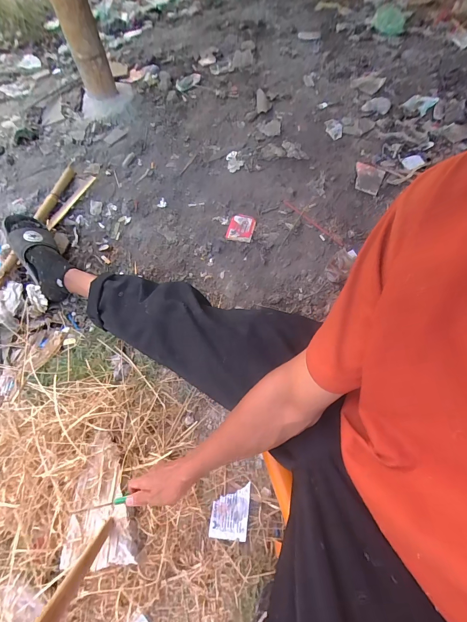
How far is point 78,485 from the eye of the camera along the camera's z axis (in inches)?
23.37

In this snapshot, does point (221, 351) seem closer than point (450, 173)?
No

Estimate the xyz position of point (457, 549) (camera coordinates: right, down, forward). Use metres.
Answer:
(0.158, 0.169, 0.220)

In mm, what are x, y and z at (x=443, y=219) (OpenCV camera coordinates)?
(123, -54, 182)

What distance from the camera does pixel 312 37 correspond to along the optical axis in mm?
1406

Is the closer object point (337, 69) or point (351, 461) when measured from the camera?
point (351, 461)

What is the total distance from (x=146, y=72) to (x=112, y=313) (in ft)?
4.84

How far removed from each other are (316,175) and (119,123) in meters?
0.85

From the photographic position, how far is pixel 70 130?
4.192 ft

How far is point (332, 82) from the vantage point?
4.216 ft

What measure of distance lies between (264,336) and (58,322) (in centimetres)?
62.0

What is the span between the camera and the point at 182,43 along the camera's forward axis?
1664 mm

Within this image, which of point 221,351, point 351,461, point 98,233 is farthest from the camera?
point 98,233

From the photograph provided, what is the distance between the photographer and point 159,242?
36.33 inches

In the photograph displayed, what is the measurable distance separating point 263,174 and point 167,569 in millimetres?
1075

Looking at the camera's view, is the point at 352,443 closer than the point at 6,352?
Yes

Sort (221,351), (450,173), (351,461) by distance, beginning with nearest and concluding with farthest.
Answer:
1. (450,173)
2. (351,461)
3. (221,351)

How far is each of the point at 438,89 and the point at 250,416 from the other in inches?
61.75

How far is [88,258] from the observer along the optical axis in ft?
3.04

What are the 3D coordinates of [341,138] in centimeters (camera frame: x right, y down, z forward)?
(39.2, -62.3, 112.4)

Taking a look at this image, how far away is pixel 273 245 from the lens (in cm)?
91.7

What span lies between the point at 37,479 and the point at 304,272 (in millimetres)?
779

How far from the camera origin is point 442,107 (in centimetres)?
120.1
